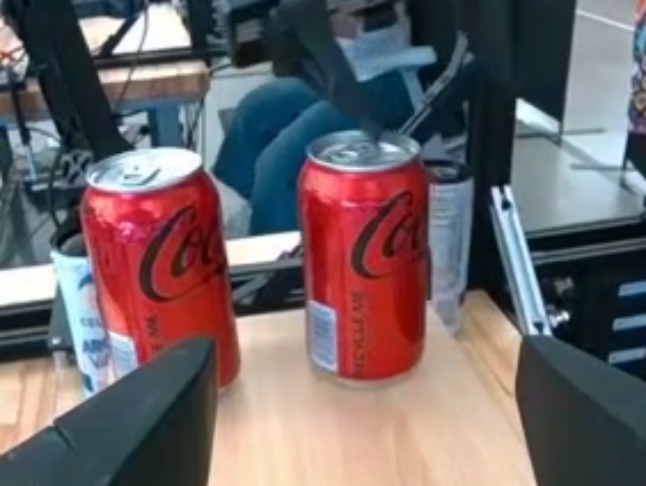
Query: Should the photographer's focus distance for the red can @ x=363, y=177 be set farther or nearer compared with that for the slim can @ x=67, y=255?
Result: nearer
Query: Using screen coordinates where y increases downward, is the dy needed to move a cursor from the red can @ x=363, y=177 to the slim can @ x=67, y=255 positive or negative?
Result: positive
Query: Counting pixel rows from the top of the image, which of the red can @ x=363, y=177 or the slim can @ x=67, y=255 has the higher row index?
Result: the slim can
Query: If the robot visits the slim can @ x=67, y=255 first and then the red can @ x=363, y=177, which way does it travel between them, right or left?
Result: right
